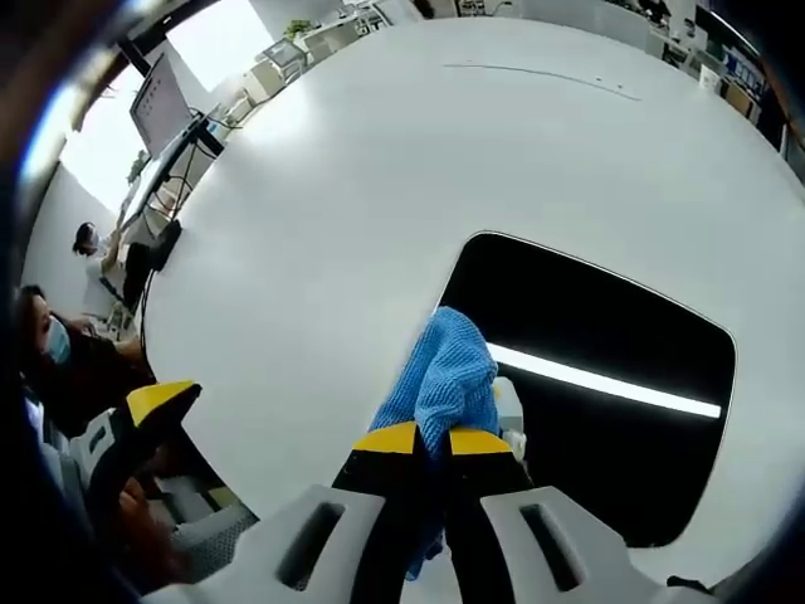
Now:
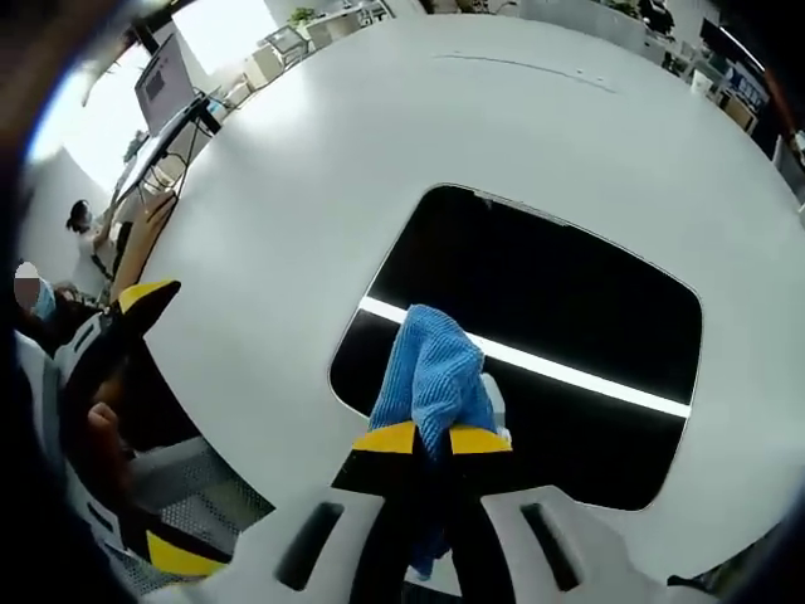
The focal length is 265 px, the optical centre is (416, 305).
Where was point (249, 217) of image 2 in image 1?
[263, 263]
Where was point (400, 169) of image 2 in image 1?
[432, 211]
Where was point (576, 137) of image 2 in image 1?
[612, 163]
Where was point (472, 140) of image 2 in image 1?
[507, 172]
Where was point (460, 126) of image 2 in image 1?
[492, 154]
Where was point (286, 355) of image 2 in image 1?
[325, 428]
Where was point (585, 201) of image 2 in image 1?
[629, 245]
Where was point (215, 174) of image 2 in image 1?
[221, 205]
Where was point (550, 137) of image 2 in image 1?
[587, 166]
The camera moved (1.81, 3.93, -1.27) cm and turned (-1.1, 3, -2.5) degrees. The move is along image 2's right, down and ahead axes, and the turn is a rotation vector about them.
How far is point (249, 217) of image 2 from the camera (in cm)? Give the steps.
Match in image 1: (263, 263)
Lens distortion: too large to triangulate
Estimated depth: about 21.0 cm
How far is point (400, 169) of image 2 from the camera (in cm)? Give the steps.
Match in image 1: (432, 211)
Lens distortion: too large to triangulate
Estimated depth: about 19.3 cm
